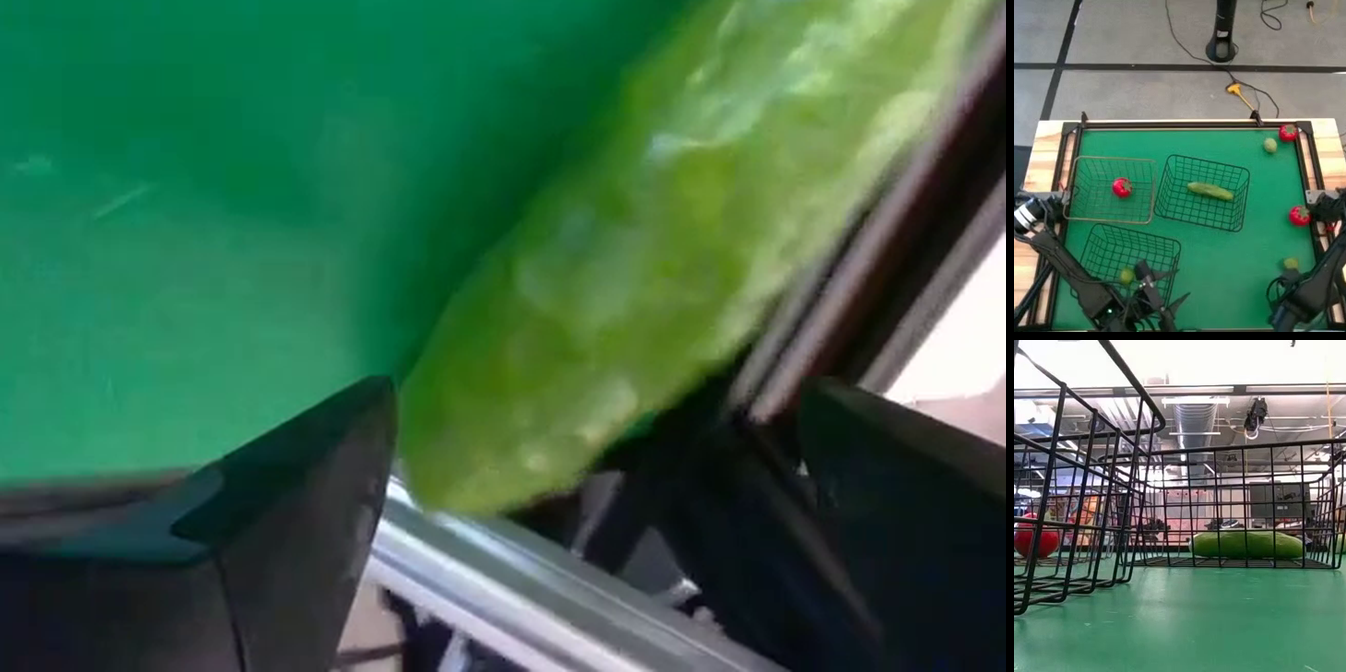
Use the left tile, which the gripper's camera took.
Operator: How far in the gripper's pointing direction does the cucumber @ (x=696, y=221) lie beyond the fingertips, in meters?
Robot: 0.019m
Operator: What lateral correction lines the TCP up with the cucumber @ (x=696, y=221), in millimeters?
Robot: right: 15mm
